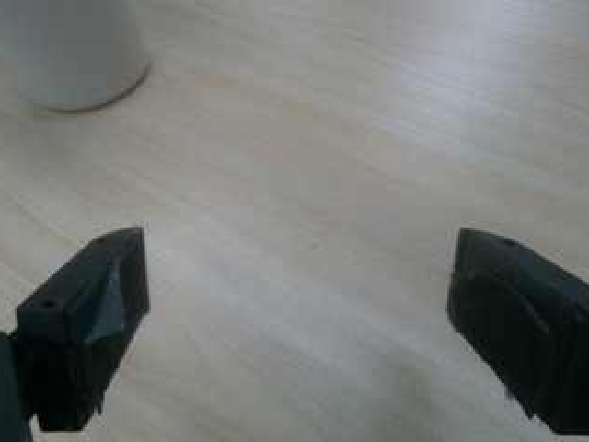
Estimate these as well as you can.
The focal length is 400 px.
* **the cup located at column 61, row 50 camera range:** 17.0 centimeters.
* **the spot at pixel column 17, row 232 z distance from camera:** 15.4 centimeters.
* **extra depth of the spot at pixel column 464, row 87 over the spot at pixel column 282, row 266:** 5.9 centimeters.
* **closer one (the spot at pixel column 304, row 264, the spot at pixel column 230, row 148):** The spot at pixel column 304, row 264.
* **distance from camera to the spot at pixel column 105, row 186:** 16.8 centimeters.
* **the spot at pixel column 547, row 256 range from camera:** 14.8 centimeters.
